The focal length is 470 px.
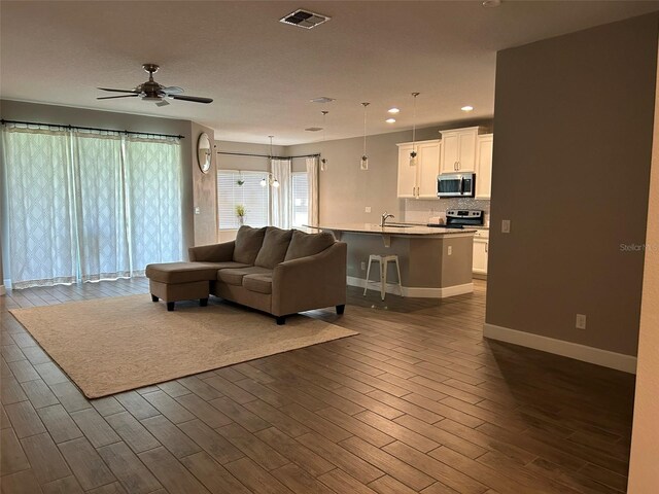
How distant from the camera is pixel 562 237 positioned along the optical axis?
4043 millimetres

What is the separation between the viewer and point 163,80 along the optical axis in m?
5.41

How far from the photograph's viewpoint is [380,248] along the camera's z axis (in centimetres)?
681

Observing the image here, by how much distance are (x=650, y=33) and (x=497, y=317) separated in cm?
258

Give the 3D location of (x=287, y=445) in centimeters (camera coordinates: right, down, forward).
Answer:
(-22, 107, 255)

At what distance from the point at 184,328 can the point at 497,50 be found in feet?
13.0

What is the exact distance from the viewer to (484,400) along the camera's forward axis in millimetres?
3121

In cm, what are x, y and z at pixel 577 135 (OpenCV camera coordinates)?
(204, -92, 390)

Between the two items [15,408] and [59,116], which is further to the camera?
[59,116]

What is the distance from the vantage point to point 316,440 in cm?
260

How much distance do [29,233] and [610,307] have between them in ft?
23.6

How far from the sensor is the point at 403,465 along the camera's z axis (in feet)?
7.72

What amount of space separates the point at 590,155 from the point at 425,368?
2171mm

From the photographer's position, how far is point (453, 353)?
4.10 m

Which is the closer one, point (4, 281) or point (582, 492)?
point (582, 492)

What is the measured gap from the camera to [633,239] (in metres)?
3.64

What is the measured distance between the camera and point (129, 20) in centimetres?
355

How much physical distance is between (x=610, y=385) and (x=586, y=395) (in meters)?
0.33

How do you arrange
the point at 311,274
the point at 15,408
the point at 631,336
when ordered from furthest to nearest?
the point at 311,274, the point at 631,336, the point at 15,408

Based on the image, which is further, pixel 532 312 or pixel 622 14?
pixel 532 312

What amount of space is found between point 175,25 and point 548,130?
318 cm

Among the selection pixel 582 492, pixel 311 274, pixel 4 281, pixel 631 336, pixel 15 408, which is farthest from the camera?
pixel 4 281

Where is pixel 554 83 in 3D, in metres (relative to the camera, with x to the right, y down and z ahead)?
(1.91, -1.38, 4.02)
